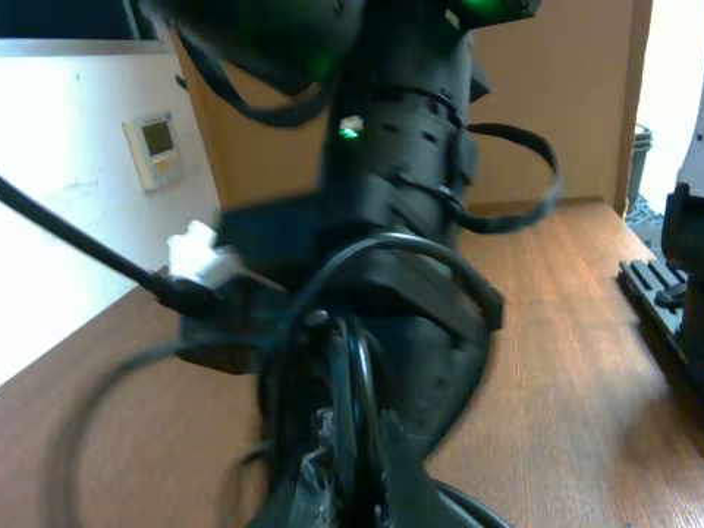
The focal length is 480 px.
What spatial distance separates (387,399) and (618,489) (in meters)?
0.286

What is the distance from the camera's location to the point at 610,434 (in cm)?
36.7

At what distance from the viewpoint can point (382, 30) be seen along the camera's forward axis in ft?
0.595

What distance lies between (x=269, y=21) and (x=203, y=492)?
0.360 metres

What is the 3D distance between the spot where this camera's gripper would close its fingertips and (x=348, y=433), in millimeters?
17

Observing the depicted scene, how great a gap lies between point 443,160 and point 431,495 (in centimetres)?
12.8

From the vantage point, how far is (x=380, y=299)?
0.422ft

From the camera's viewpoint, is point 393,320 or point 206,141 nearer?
point 393,320

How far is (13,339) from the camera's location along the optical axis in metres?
0.614

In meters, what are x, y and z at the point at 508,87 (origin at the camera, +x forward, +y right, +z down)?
(0.843, 0.281, -0.318)

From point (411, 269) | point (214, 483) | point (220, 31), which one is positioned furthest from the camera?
point (214, 483)

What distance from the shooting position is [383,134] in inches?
6.44

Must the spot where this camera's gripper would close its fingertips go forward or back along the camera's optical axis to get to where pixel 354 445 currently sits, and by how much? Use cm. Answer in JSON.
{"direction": "back", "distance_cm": 1.9}

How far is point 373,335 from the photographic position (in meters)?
0.135

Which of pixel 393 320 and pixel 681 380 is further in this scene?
pixel 681 380

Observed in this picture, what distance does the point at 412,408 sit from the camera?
0.134 meters

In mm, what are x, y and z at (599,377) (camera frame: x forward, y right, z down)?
(429, 229, 105)

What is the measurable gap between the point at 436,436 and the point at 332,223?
7.4 cm

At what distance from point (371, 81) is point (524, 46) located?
2.523 feet

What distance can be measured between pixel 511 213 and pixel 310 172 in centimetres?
43.7

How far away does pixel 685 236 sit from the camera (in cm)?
36.6

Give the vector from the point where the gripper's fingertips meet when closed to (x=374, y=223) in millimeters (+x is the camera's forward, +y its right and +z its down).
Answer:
(32, 4, -45)

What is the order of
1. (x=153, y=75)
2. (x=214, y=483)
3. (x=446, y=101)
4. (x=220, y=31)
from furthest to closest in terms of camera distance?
(x=153, y=75) > (x=214, y=483) > (x=446, y=101) > (x=220, y=31)

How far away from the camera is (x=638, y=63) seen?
2.588 ft

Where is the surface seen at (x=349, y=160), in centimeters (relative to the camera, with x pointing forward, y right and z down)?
(16.3, -0.1, -3.5)

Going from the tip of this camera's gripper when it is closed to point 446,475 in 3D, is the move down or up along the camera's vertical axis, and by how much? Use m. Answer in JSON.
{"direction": "down", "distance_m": 0.127}
